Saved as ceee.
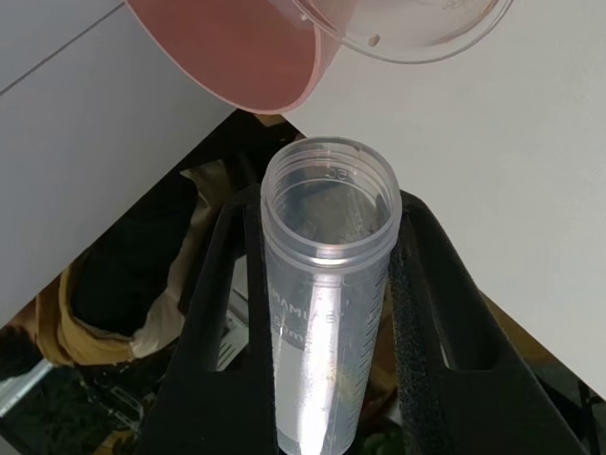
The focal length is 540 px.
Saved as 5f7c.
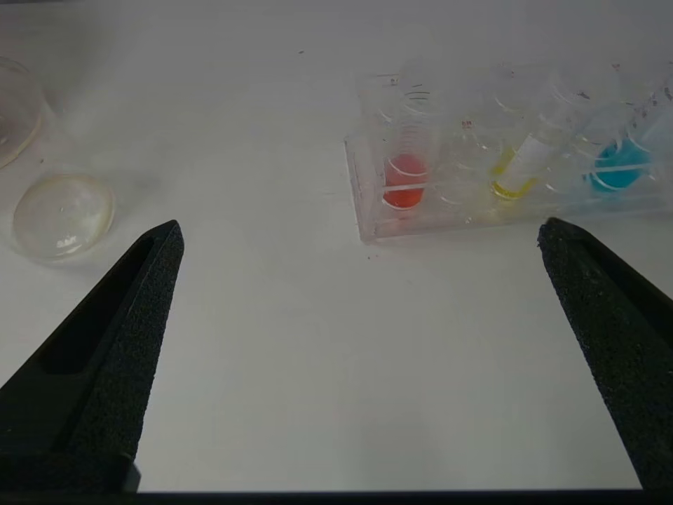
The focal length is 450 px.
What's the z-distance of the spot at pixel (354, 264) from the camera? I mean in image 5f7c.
roughly 31.2 centimeters
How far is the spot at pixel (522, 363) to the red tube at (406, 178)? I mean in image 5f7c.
roughly 14.8 centimeters
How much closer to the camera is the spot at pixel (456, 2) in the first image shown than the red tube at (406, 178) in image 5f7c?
7.9 centimeters
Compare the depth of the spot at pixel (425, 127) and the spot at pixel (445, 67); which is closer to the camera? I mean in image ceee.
the spot at pixel (445, 67)
